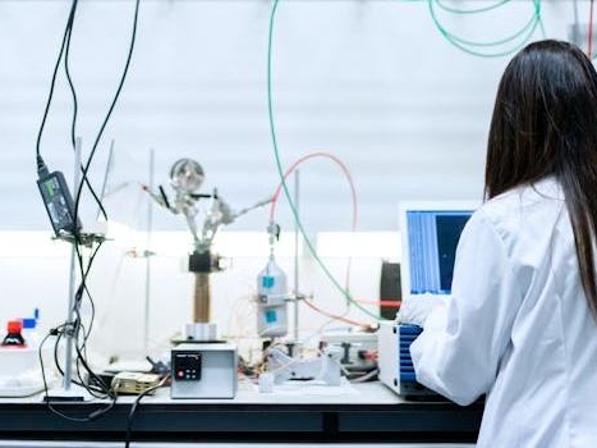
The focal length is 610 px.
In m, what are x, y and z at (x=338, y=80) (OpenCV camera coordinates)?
(0.14, -0.53, 2.22)

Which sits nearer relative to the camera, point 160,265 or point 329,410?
point 329,410

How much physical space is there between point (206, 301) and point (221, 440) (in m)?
0.46

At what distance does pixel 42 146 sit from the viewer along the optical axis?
2175mm

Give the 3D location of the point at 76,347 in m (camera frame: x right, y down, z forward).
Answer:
(-0.47, 0.26, 1.27)

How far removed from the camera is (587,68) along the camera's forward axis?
3.39 feet

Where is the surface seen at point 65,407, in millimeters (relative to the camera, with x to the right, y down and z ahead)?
(-459, 362, 1193)

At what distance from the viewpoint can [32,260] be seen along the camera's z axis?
2.10 meters

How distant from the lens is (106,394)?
1.23 metres

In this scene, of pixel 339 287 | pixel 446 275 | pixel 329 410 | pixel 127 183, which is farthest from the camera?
pixel 339 287

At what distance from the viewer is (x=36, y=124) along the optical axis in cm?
218

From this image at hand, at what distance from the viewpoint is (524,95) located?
103 centimetres

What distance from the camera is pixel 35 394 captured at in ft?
4.22

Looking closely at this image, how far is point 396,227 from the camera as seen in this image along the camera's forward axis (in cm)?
212

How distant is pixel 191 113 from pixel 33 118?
57 centimetres

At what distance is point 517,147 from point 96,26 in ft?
5.80

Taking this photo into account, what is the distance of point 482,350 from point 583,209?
267 millimetres

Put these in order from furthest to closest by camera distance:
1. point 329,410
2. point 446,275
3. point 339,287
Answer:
point 339,287 > point 446,275 > point 329,410

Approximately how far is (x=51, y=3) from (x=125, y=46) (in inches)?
13.5

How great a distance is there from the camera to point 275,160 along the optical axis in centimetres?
218

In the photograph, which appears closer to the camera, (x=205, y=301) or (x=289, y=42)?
(x=205, y=301)

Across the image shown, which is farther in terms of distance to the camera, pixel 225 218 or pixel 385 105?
pixel 385 105

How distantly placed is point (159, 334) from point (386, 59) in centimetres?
127
